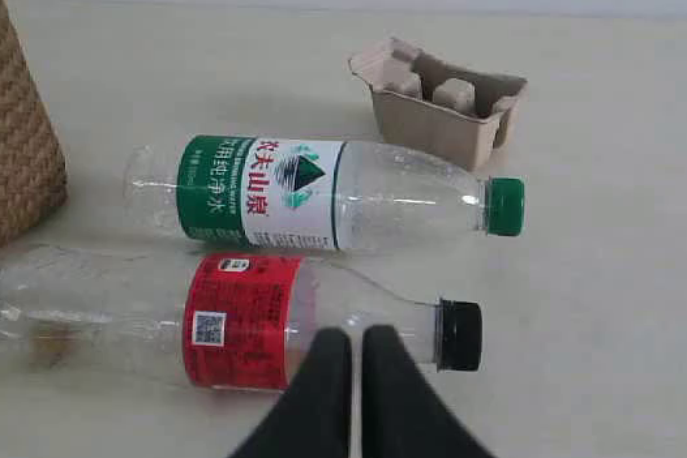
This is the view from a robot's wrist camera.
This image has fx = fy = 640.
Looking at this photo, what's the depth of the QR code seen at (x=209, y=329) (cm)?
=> 28.0
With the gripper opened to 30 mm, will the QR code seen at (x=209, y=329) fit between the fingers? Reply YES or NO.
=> YES
